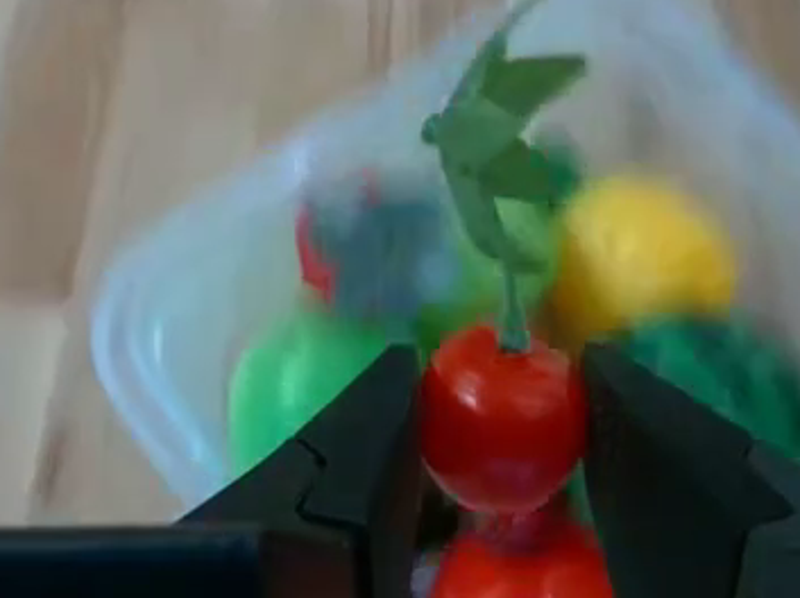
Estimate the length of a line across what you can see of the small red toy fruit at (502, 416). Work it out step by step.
Physical size ~ 2.1 cm
Opposite edges: (497, 513), (506, 350)
Size in pixels = sqrt((506 - 497)**2 + (513 - 350)**2) = 163 px
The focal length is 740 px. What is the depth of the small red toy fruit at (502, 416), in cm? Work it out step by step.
Distance = focal length * physical size / size in pixels = 740 * 2.1 / 163 = 9.5 cm
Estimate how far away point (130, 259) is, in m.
0.222
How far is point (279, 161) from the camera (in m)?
0.243
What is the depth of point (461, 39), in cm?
27.6
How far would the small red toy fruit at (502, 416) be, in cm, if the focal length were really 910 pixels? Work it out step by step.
Distance = focal length * physical size / size in pixels = 910 * 2.1 / 163 = 11.7 cm
